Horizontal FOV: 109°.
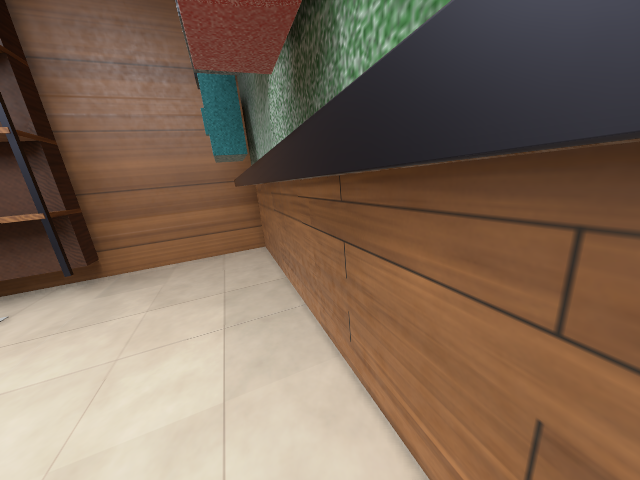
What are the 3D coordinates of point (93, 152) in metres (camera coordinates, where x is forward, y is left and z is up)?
(2.140, 2.130, 0.823)

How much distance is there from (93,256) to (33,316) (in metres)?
0.691

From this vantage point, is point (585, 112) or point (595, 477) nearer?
point (585, 112)

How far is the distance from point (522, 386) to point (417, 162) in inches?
16.55

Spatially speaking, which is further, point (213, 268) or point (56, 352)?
point (213, 268)

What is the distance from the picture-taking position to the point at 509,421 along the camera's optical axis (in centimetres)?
36.5

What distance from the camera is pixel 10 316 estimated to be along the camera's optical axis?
170.6 centimetres

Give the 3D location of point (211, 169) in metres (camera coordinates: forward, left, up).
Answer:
(2.536, 1.209, 0.786)

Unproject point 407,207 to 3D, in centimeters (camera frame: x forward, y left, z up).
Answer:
(48.7, -18.7, 6.9)

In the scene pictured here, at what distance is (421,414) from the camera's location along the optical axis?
57.2 cm

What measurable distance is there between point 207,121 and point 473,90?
172.0 cm

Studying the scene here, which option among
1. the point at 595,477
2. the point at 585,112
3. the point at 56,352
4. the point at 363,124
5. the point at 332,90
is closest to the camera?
the point at 585,112

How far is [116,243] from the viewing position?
7.705ft

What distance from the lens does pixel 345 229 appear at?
2.533 feet

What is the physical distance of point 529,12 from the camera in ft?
0.223

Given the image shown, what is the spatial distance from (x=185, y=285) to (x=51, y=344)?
2.582ft

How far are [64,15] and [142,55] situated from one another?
0.544 metres

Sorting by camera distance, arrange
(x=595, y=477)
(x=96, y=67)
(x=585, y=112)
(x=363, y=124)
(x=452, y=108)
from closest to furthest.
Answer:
1. (x=585, y=112)
2. (x=452, y=108)
3. (x=363, y=124)
4. (x=595, y=477)
5. (x=96, y=67)

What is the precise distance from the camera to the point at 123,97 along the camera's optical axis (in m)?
2.141

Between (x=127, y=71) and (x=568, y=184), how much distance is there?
316.0 centimetres

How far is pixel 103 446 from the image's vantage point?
74.6cm

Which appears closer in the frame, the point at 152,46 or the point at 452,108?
the point at 452,108

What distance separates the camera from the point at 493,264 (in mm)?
343
